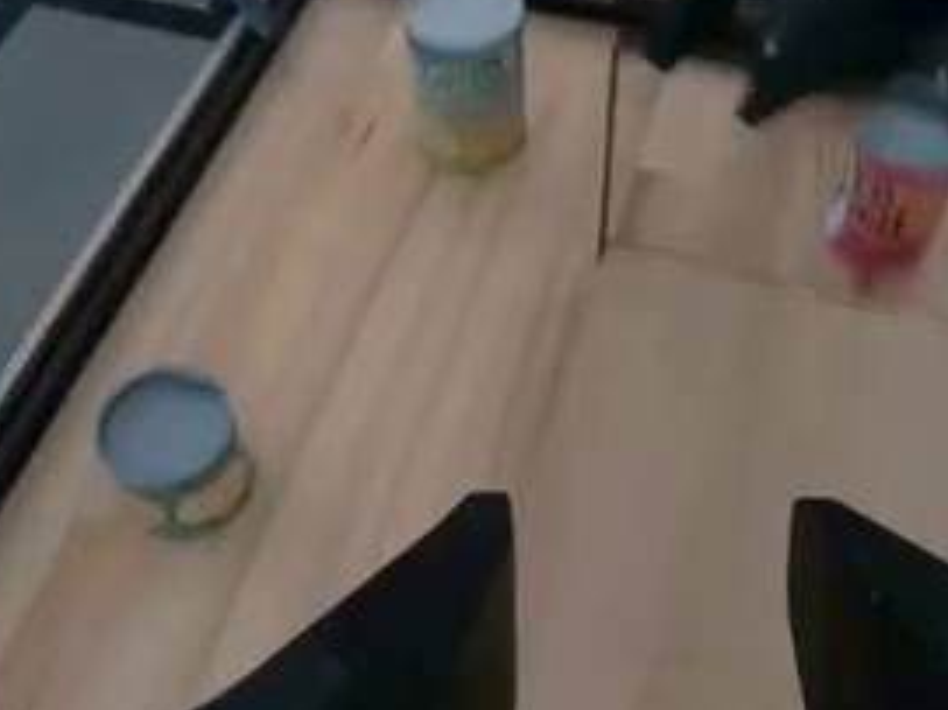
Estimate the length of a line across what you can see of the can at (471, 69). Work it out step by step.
Actual size ~ 6.0 cm
Opposite edges: (415, 71), (524, 68)
Size in pixels = sqrt((524 - 415)**2 + (71 - 68)**2) = 109 px
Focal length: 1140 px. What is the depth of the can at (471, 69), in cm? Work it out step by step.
Depth = focal length * actual size / size in pixels = 1140 * 6.0 / 109 = 62.8 cm
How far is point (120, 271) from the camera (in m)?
0.628
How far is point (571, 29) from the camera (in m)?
0.752
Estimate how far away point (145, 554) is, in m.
0.542
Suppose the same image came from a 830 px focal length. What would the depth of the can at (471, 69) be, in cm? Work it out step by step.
Depth = focal length * actual size / size in pixels = 830 * 6.0 / 109 = 45.7 cm
